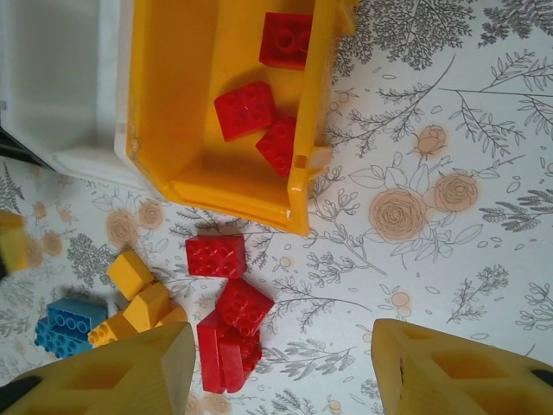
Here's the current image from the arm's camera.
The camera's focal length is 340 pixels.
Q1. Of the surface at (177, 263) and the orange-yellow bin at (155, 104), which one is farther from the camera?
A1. That would be the surface at (177, 263).

